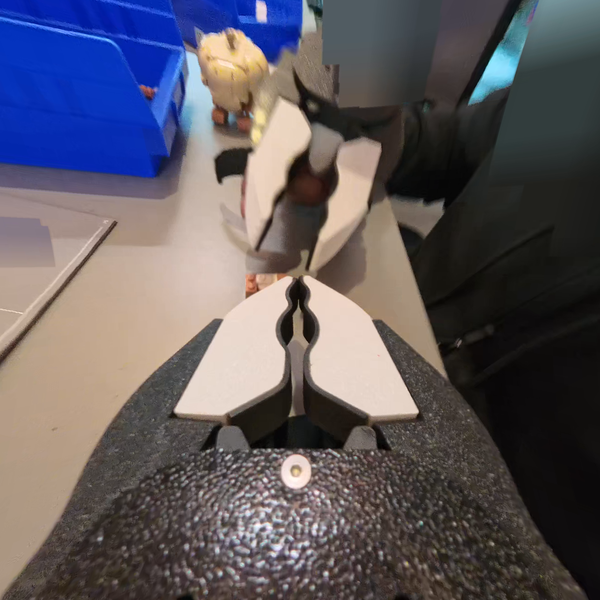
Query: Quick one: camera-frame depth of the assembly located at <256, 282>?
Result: 0.188 metres
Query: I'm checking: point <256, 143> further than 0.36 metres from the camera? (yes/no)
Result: no
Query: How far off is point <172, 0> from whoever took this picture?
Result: 0.591 metres
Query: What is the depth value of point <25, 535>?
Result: 0.108 metres
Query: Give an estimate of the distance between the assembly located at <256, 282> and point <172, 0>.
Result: 0.842 metres
